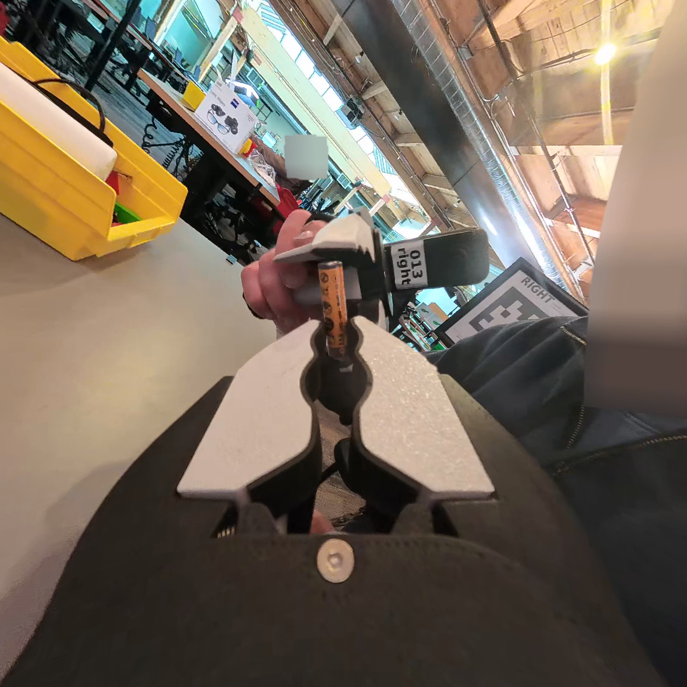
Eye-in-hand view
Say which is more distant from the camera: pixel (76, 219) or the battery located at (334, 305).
pixel (76, 219)
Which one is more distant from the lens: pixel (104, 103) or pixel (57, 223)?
pixel (104, 103)
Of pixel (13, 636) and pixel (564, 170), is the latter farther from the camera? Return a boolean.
true
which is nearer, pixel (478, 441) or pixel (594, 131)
pixel (478, 441)
